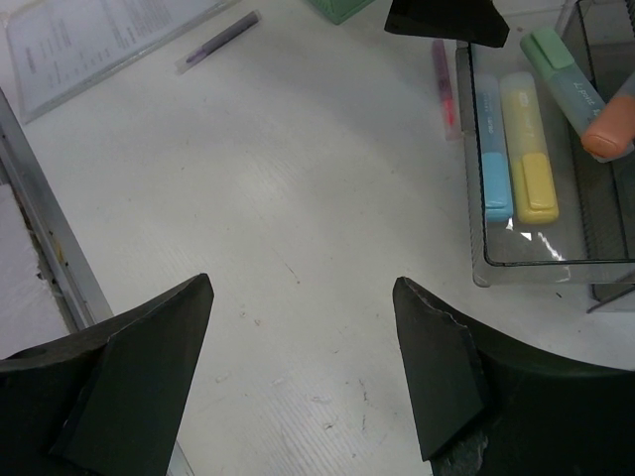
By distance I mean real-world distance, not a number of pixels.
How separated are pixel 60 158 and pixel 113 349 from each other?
1.564 feet

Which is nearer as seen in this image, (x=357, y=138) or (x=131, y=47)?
(x=357, y=138)

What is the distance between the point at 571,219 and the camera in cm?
30.3

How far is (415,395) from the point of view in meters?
0.12

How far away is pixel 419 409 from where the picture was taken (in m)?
0.12

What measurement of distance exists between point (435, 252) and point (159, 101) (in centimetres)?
36.0

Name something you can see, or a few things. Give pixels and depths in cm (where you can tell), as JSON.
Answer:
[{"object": "purple pen", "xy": [218, 40], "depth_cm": 46.3}, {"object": "clear drawer", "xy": [546, 270]}, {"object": "paper sheet", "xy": [90, 40], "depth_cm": 52.8}, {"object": "pink pen", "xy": [442, 84], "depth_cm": 37.7}]

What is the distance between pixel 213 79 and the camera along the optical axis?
0.45 metres

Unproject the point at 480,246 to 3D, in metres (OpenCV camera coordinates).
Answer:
(0.091, 0.001, 0.217)

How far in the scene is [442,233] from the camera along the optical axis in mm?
323

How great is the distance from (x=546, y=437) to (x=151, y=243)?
0.38 meters

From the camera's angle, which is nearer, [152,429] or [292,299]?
[152,429]

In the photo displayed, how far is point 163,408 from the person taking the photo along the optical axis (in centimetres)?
10.6

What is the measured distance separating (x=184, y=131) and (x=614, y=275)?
405mm

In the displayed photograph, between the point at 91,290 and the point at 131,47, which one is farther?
the point at 131,47

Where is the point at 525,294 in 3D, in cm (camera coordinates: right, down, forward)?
(15.7, 3.8, 29.2)

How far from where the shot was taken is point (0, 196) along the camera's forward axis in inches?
17.87

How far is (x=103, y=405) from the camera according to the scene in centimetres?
7.7
